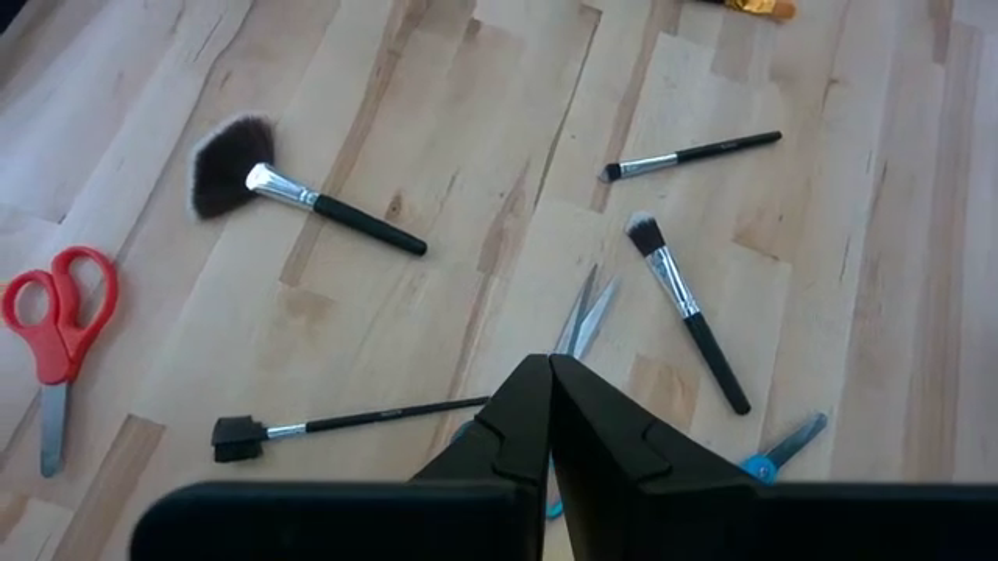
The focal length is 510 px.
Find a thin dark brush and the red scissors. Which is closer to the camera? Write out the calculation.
Thin dark brush: at (234, 148), depth: about 30.9 cm
Red scissors: at (56, 337), depth: about 27.6 cm
Compare the depths: 27.6 < 30.9
Closer: red scissors
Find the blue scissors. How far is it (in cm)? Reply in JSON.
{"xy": [764, 465], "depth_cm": 29.5}
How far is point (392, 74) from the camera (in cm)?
34.1
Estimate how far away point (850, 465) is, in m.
0.30
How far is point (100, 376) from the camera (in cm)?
27.8
